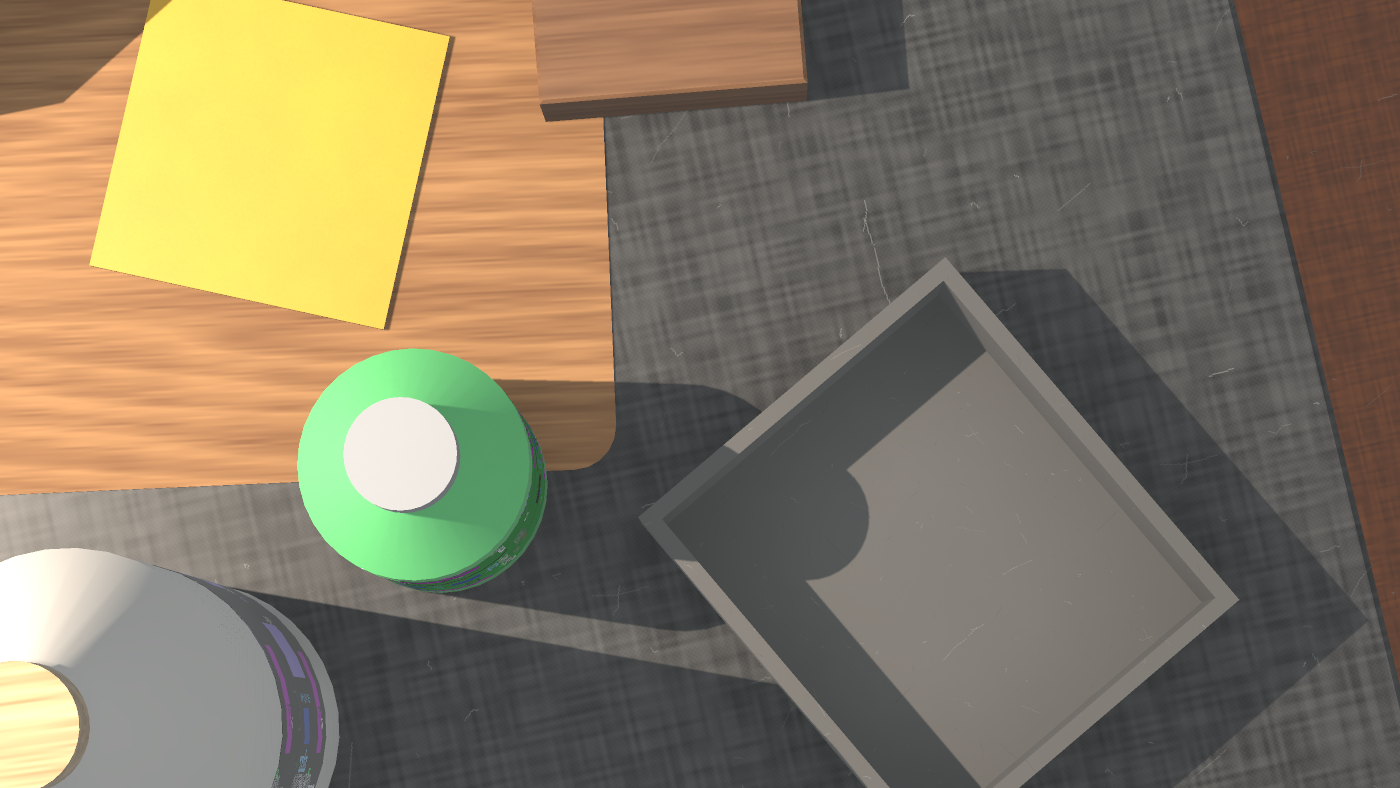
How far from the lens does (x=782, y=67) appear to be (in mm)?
1294

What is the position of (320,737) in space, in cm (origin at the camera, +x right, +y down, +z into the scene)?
(-10.7, 9.7, 126.4)

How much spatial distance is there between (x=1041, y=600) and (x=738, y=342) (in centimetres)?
11.8

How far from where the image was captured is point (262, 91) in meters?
1.332

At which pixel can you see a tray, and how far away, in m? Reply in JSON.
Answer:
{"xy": [937, 551], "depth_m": 1.319}

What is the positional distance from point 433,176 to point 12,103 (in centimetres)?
12.8

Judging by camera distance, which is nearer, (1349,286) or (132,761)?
(132,761)

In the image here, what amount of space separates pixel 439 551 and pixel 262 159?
0.173 meters

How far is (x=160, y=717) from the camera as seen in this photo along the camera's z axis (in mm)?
1057

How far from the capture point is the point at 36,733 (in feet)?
3.316

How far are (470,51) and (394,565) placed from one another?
0.190 m

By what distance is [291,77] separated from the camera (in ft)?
4.372

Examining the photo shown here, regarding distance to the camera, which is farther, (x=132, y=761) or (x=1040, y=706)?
(x=1040, y=706)

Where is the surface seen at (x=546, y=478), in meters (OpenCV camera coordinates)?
(-0.045, 0.025, 1.320)

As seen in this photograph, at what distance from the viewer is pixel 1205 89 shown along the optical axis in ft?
4.368

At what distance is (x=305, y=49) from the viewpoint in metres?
1.333

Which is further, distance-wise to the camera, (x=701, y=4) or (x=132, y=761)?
(x=701, y=4)

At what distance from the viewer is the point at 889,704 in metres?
1.315
